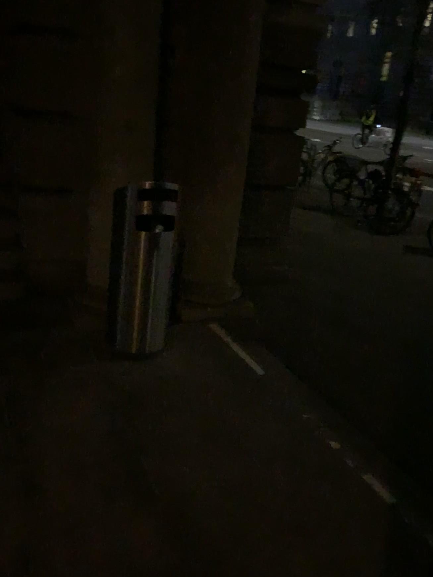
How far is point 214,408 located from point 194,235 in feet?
4.53

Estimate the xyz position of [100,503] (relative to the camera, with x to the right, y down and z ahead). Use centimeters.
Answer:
(-44, 81, 200)

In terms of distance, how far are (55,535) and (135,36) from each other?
2.51m

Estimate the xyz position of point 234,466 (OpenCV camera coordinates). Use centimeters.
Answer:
(8, 77, 230)

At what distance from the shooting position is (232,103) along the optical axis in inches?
130

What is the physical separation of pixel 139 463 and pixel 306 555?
760 mm

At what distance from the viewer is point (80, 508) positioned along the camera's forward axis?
197 cm

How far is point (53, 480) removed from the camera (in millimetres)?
2086

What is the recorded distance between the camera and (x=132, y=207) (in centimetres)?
277

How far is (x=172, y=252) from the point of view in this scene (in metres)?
3.38

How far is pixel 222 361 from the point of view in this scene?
10.6ft

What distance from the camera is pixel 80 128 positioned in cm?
360

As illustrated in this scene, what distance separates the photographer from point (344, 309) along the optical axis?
185 inches

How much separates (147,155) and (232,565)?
2.31 m

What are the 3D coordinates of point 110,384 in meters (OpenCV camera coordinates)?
(-0.57, 0.51, 2.81)

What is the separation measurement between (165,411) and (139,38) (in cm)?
205

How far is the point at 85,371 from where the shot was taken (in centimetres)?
290

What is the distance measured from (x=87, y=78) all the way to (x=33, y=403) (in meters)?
2.05
